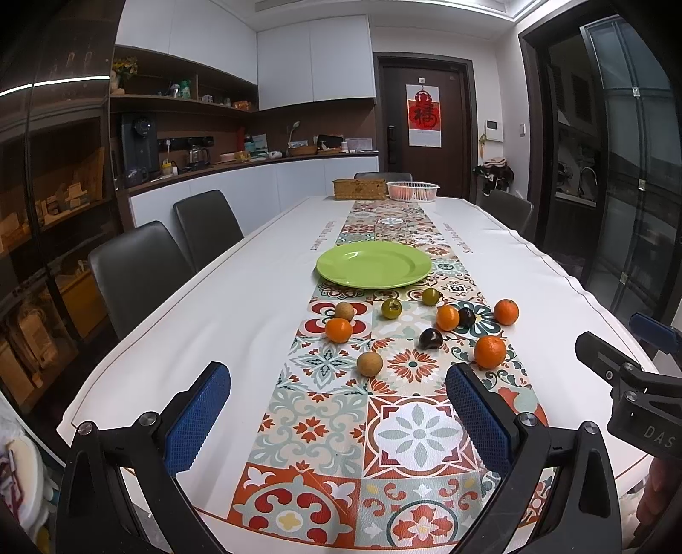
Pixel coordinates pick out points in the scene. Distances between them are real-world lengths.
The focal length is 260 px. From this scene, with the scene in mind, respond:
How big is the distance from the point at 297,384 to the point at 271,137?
255.6cm

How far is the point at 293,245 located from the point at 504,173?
2124 mm

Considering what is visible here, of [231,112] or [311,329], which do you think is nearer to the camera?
[311,329]

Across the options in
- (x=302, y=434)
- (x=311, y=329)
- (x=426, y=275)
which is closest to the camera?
(x=302, y=434)

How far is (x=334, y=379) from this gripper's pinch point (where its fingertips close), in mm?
152

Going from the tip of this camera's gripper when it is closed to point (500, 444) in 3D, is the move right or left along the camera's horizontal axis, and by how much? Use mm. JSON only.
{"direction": "right", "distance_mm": 49}

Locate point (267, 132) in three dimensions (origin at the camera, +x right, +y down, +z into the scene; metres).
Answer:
(-0.684, -1.527, 2.161)

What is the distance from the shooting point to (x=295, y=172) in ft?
6.836

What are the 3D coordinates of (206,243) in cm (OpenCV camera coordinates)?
(-60.6, -21.3, 109.2)

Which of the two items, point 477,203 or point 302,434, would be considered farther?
point 477,203

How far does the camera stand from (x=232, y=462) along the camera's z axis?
0.179m

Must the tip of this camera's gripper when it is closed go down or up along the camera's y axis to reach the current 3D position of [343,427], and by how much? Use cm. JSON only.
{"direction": "down", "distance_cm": 9.1}

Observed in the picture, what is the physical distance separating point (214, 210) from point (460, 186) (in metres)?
2.300

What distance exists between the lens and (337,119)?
6.713 feet

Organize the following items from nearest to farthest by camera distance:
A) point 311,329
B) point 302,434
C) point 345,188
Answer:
point 302,434 → point 311,329 → point 345,188

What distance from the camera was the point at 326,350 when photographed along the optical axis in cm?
31.2

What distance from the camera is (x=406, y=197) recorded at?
1154 mm

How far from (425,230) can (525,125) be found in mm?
1829

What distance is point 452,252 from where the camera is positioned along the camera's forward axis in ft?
1.866

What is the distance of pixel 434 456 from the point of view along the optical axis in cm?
17.8

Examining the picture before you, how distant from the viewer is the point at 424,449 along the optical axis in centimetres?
18.6

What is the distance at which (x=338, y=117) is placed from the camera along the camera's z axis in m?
2.032

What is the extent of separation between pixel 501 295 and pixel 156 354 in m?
0.563

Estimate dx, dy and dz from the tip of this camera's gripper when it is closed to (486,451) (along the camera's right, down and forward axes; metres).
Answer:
(0.049, 0.019, -0.066)

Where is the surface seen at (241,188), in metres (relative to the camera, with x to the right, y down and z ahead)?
(-0.631, -0.660, 1.550)

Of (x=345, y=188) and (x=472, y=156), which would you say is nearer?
(x=345, y=188)

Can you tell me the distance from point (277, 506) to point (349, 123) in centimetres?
254.5
